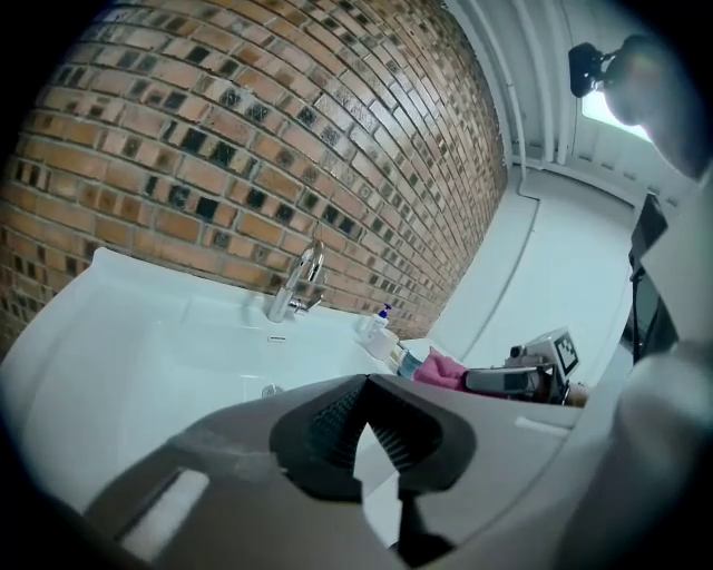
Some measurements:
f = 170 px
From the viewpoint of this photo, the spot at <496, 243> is 122 cm away.
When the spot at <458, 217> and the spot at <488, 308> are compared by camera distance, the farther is the spot at <488, 308>.
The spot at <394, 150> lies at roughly 47 cm from the camera.
